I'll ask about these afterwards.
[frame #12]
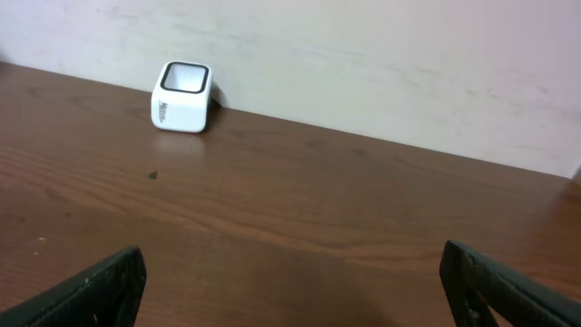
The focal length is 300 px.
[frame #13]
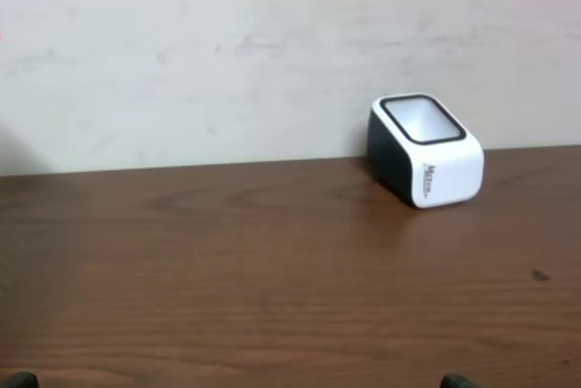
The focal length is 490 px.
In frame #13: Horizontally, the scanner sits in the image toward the right.
